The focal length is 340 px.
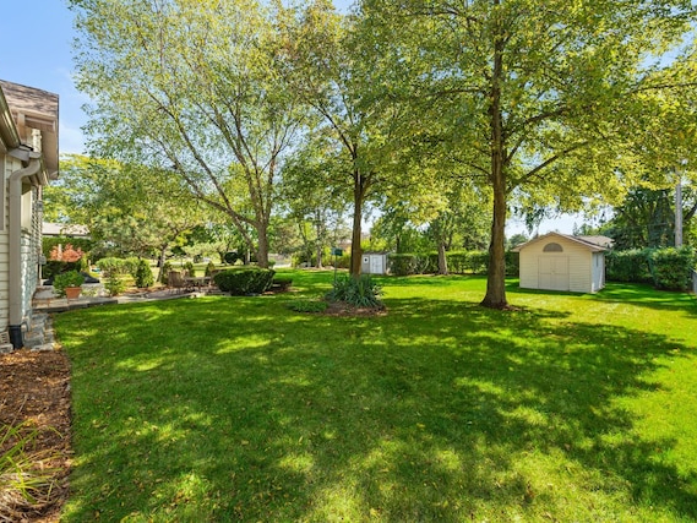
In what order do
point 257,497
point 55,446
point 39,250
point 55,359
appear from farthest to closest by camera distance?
point 39,250, point 55,359, point 55,446, point 257,497

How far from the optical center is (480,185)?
13.1 m

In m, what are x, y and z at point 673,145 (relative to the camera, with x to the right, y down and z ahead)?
(6.78, -2.43, 6.89)

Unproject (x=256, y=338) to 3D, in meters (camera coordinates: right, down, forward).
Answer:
(-1.71, 1.45, 6.56)

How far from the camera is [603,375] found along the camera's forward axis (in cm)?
494

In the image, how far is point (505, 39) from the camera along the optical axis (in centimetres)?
803

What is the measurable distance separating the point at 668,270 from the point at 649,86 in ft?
41.8

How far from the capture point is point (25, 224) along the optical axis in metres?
7.00

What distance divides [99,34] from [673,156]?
1694cm

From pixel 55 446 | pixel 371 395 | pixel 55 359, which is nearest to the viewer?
pixel 55 446

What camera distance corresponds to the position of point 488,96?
8.87m

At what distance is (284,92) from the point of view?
11815 mm

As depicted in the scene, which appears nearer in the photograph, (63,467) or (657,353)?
(63,467)

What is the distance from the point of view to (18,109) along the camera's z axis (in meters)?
6.19

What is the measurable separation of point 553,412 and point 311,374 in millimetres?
3011

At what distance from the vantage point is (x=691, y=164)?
24.6ft

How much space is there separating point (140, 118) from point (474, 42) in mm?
11168

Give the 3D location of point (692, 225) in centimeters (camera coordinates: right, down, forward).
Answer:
(3086, -318, 2951)

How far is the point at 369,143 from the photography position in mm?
11160

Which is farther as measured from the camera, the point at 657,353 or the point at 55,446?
the point at 657,353

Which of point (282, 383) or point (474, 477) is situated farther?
point (282, 383)

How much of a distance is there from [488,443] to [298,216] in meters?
12.5

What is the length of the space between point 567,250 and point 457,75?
10.8m
